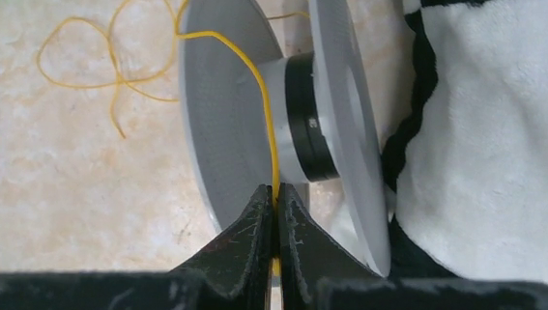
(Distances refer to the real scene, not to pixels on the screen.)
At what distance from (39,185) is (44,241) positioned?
0.215 ft

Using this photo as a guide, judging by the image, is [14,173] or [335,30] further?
[14,173]

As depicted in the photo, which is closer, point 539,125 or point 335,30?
point 539,125

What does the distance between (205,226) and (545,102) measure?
0.326m

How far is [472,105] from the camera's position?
0.662 feet

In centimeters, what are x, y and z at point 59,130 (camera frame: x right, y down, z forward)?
(-22.7, -2.6, 44.8)

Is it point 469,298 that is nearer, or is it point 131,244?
point 469,298

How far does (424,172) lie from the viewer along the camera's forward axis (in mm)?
252

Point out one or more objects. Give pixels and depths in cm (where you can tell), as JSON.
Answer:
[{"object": "cable", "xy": [115, 61]}, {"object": "spool", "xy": [226, 105], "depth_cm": 21.6}]

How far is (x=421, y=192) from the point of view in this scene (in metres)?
0.253

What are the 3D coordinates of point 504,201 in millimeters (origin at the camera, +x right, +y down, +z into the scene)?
(108, 22, 191)

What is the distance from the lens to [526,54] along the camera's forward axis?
16.6 centimetres

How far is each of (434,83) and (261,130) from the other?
132 millimetres

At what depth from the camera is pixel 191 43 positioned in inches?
7.60

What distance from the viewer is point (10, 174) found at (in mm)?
479

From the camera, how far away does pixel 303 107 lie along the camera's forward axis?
22.7cm

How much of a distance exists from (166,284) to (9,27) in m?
0.509

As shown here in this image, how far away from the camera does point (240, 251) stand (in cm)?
8.7
